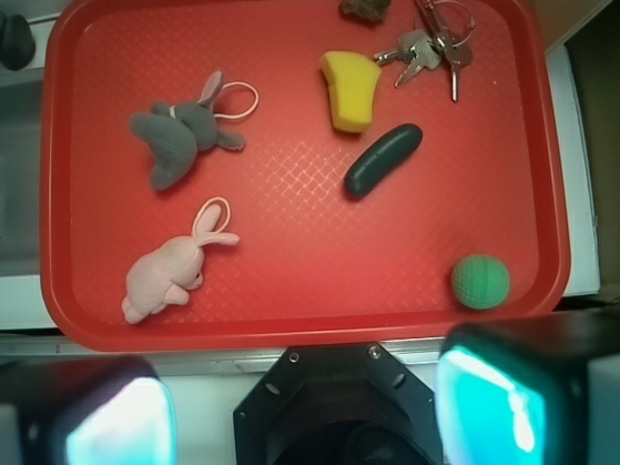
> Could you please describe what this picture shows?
A red tray seen from above holds two plush rabbits, a yellow object, a dark green cucumber-like object, a green ball, a bunch of keys and a brownish item at the top edge, with parts of a gripper at the bottom of the view.
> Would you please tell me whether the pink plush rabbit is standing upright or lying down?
Lying down.
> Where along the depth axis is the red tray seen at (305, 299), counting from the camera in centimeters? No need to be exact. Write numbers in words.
Twenty-seven centimetres
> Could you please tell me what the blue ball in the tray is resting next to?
The ball is green, not blue.
